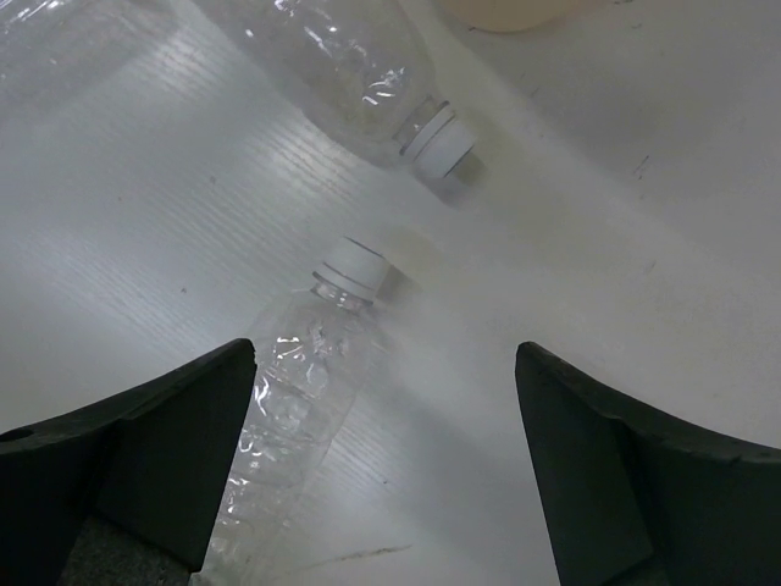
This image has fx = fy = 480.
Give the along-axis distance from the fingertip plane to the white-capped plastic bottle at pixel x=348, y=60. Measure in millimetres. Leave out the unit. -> 173
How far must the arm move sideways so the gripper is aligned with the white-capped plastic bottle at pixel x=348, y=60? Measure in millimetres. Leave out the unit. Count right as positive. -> -23
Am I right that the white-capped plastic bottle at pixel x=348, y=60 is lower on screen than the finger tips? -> no
